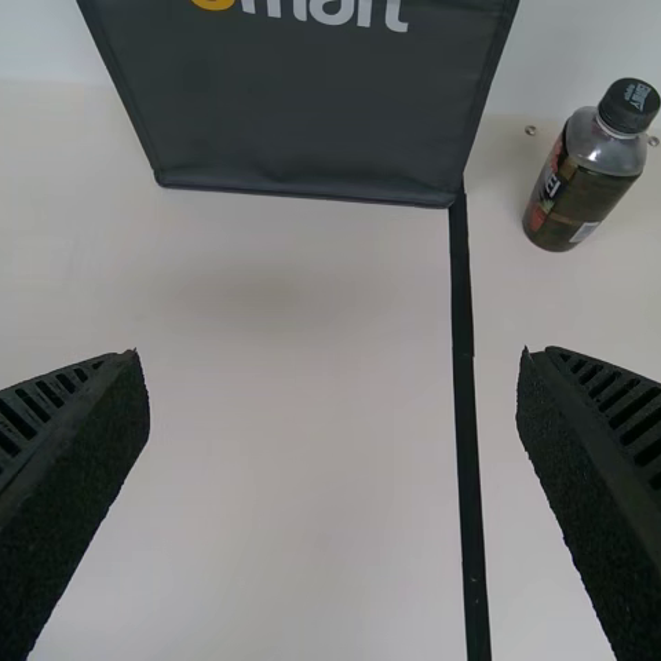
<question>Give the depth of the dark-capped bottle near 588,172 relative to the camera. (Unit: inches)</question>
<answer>about 17.0 inches</answer>
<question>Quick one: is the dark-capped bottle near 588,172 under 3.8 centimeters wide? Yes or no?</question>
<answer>no</answer>
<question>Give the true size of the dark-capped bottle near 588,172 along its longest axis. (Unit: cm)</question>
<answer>about 16.5 centimeters</answer>
